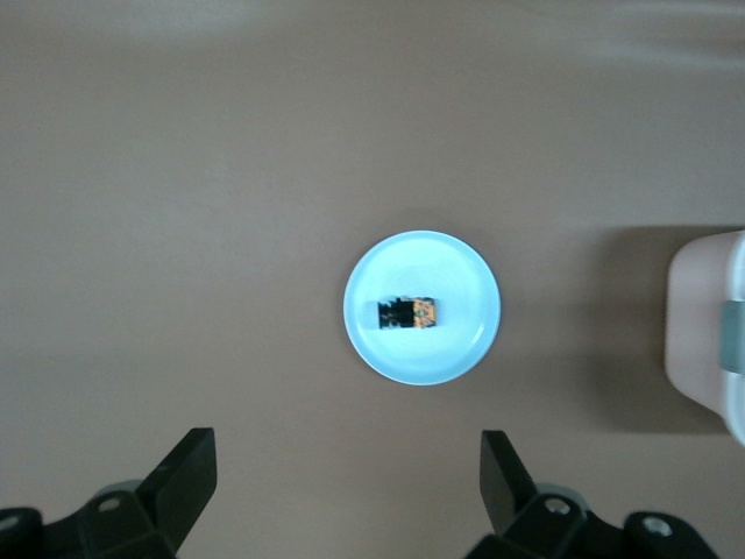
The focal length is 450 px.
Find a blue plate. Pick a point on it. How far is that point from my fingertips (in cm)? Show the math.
Where the fingertips would meet: at (347, 455), depth ≈ 16.4 cm
Blue plate: at (433, 264), depth ≈ 55.0 cm
Ahead = object depth − fingertip depth = 55.0 − 16.4 = 38.6 cm
Right of the fingertips ≈ 8.0 cm
Down from the fingertips ≈ -8.6 cm
Total distance = √(ahead² + right² + down²) = √(38.6² + 8.0² + (-8.6)²) = 40.3 cm
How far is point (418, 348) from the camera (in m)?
0.56
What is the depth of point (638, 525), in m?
0.10
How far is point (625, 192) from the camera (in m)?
0.55
